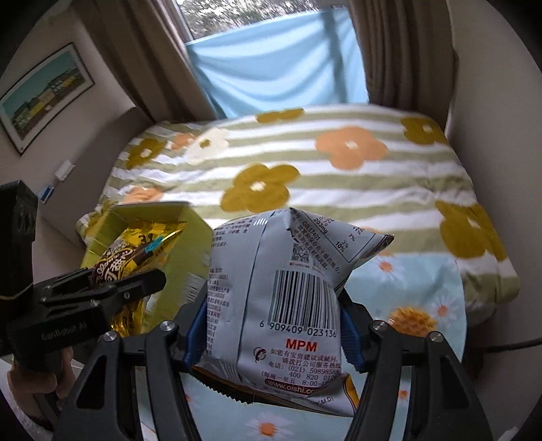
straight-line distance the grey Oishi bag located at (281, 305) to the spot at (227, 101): 158.3 cm
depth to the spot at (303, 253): 8.4 cm
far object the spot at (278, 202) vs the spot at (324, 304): the spot at (278, 202)
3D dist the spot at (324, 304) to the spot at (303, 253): 2.2 cm
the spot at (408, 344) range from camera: 6.4 cm
